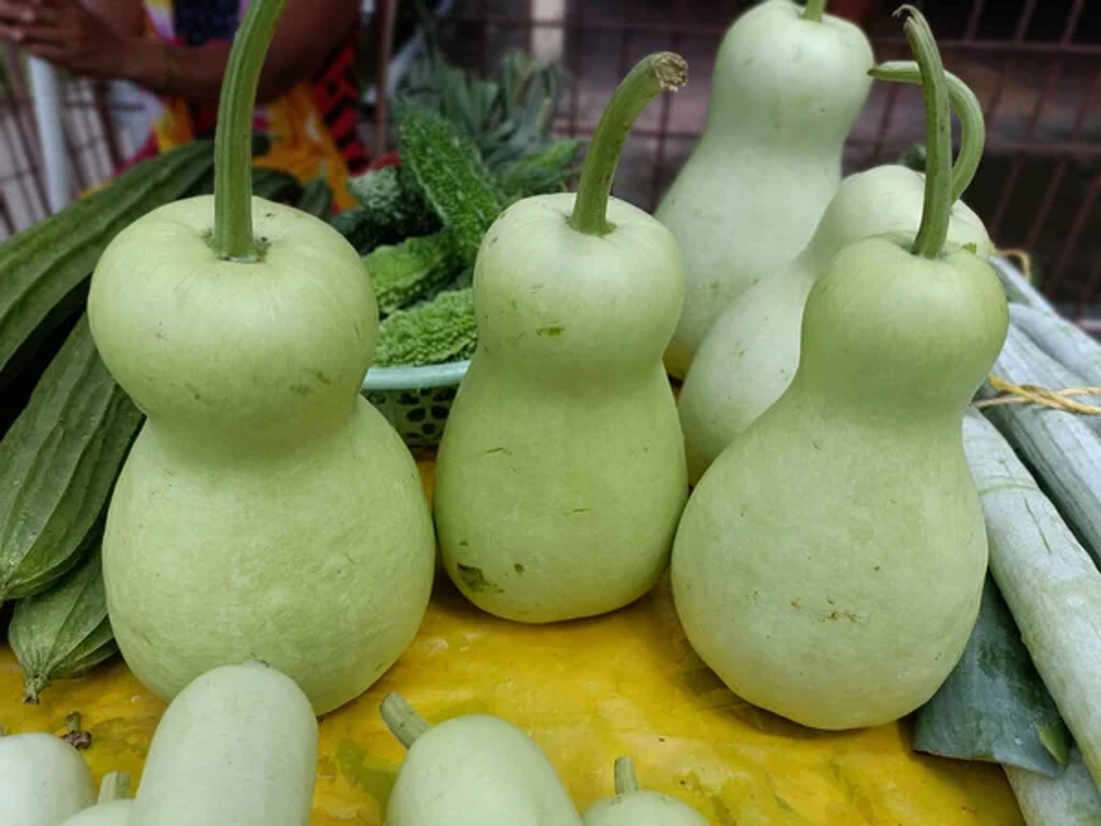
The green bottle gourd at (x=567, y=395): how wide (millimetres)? 107
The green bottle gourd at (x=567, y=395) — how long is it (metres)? 0.290
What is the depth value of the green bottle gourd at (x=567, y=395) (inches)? 24.4
